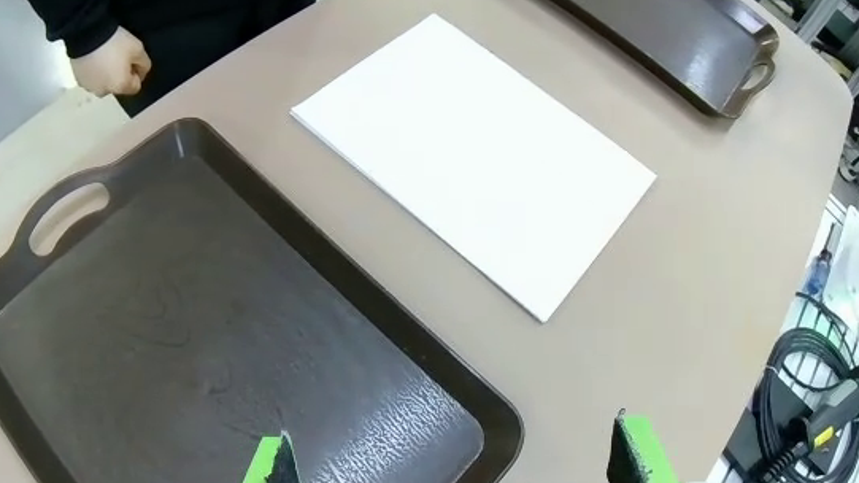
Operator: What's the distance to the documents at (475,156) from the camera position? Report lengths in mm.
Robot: 528
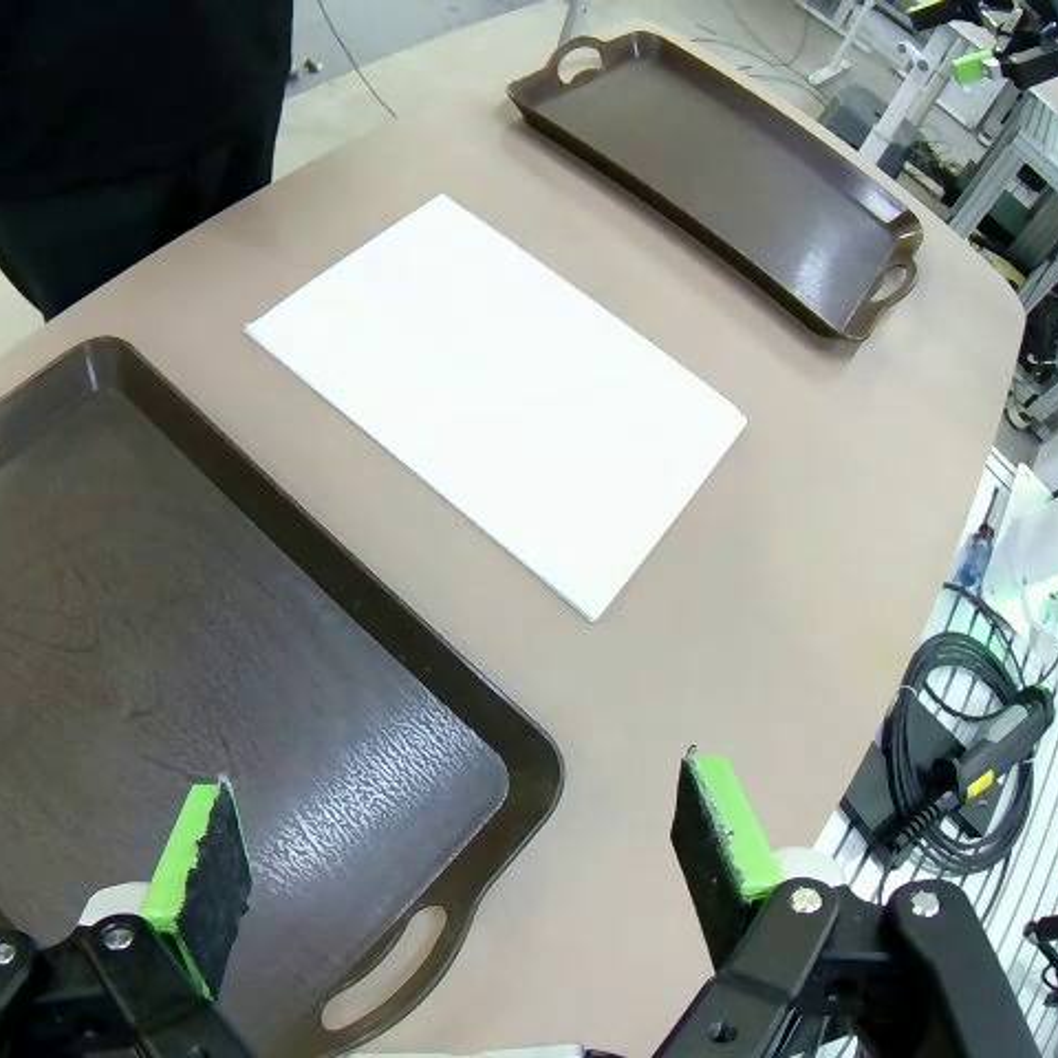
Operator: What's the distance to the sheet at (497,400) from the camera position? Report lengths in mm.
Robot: 523
